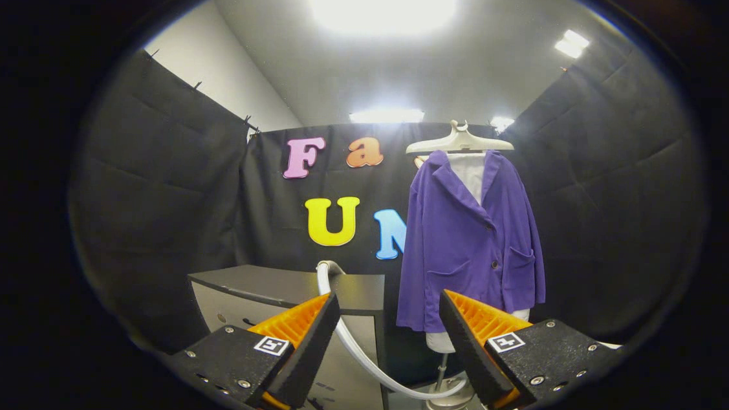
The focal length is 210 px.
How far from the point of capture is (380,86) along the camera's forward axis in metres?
2.418

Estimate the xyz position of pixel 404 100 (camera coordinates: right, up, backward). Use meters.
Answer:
(0.554, 1.775, -2.741)

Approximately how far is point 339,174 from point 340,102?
7.062 ft

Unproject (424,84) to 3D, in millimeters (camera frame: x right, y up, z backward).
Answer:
(744, 1848, -2307)

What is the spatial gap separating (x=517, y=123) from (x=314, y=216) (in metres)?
1.486

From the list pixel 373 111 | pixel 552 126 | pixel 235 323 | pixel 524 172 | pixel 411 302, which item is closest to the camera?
pixel 235 323

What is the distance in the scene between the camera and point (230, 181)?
1.141 metres

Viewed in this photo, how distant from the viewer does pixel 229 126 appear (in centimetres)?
113.5

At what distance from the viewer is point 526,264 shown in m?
0.434

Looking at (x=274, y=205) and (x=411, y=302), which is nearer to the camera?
(x=411, y=302)

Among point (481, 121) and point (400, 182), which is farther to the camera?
point (481, 121)

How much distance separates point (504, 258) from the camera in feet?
1.523

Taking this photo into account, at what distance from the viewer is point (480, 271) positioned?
477 mm

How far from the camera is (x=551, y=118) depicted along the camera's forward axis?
712mm

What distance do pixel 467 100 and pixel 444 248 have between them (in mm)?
3083

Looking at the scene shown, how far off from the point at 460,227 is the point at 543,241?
2.415 feet

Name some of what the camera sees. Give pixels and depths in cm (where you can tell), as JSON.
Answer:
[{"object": "white hose", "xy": [365, 357]}, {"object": "purple jacket", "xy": [473, 241], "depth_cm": 51.6}, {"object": "grey cabinet", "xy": [289, 287], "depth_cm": 46.4}, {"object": "pale hanger", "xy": [460, 141]}]

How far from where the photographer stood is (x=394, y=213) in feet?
3.791
